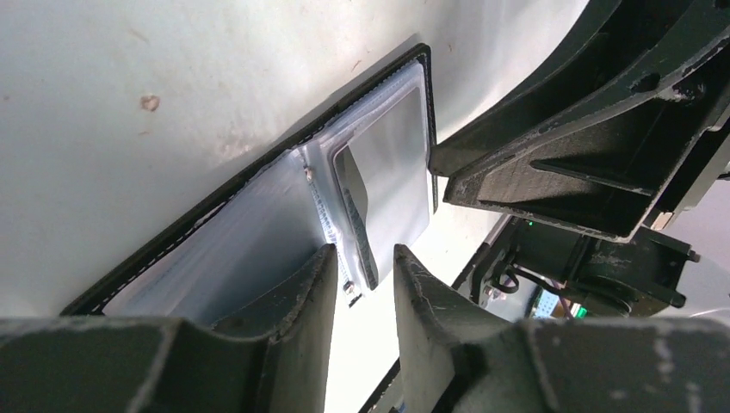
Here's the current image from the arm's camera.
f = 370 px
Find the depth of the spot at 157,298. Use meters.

The depth is 0.101 m.

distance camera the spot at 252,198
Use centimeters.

Estimated at 11.3 cm.

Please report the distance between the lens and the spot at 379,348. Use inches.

About 9.9 in from the camera.

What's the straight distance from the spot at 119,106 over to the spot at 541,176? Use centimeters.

My estimate is 15.1 cm.

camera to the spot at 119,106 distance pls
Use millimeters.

Estimated at 82 mm.

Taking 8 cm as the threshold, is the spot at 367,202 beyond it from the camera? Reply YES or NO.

YES.

